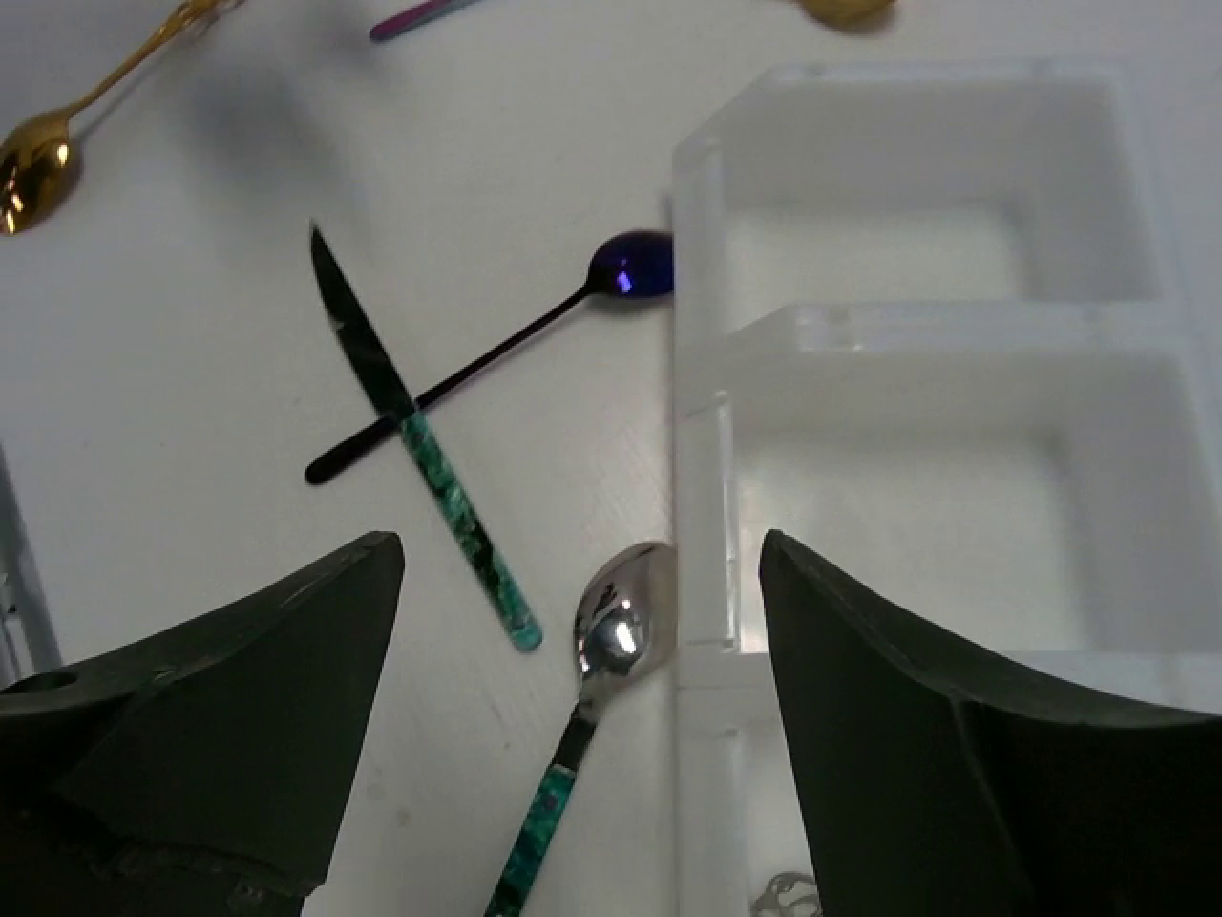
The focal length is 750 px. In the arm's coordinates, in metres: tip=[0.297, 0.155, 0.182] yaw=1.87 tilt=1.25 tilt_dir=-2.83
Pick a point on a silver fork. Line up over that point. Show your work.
Silver fork: pixel (783, 891)
Spot straight below the gripper: (608, 653)
Gap right in the image: about 0.066 m
Gap up in the image: about -0.085 m
Image right, in the arm's axes = (cos(yaw), sin(yaw)) = (cos(1.87), sin(1.87)) = (-0.295, 0.956)
Image up, in the arm's axes = (-sin(yaw), cos(yaw)) = (-0.956, -0.295)
Move = gap right * image right + gap up * image up = 0.066 * (-0.295, 0.956) + (-0.085) * (-0.956, -0.295) = (0.062, 0.088) m
Goal = tip + move = (0.297, 0.155) + (0.062, 0.088) = (0.359, 0.243) m
Distance to move = sqrt(0.062^2 + 0.088^2) = 0.108 m
Lined up to begin with (within 0.02 m)? 0.108 >= 0.02, so no
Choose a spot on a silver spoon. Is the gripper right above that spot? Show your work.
Silver spoon: pixel (615, 640)
Spot straight below the gripper: (608, 653)
Gap right in the image: about 0.004 m
Gap up in the image: about 0.005 m
Image right, in the arm's axes = (cos(yaw), sin(yaw)) = (cos(1.87), sin(1.87)) = (-0.295, 0.956)
Image up, in the arm's axes = (-sin(yaw), cos(yaw)) = (-0.956, -0.295)
Move = gap right * image right + gap up * image up = 0.004 * (-0.295, 0.956) + 0.005 * (-0.956, -0.295) = (-0.006, 0.002) m
Goal = tip + move = (0.297, 0.155) + (-0.006, 0.002) = (0.291, 0.157) m
Distance to move = sqrt((-0.006)^2 + 0.002^2) = 0.006 m
Lined up (within 0.02 m)? 0.006 < 0.02, so yes
